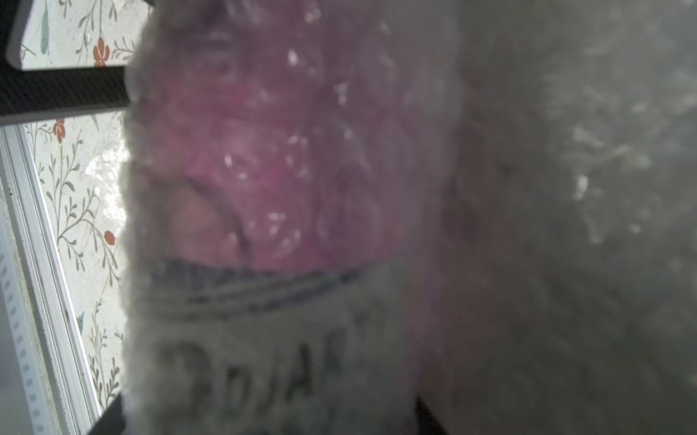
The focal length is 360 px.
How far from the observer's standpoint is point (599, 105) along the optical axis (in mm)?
79

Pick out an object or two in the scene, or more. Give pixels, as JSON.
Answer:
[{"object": "wrapped purple bottle", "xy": [274, 173]}]

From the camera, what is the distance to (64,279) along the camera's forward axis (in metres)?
0.21

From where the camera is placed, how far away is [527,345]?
0.09m

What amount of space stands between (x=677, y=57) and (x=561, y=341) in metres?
0.05

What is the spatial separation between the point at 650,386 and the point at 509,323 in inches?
0.90

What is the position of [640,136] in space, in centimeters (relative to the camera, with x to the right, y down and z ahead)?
(5.2, -1.5, 7.7)

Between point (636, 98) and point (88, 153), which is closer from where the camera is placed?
point (636, 98)

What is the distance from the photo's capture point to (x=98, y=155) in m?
0.17

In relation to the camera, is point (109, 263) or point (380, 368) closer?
point (380, 368)

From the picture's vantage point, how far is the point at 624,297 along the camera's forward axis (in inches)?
3.30

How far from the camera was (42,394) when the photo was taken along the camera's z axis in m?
0.25

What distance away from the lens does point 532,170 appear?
8.6 cm

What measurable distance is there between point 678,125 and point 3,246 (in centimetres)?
39.9

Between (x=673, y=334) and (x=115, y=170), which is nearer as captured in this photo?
(x=673, y=334)

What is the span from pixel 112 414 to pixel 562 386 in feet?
0.31

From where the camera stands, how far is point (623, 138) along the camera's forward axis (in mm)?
78

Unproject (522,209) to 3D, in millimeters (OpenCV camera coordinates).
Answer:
(36, -2, 88)
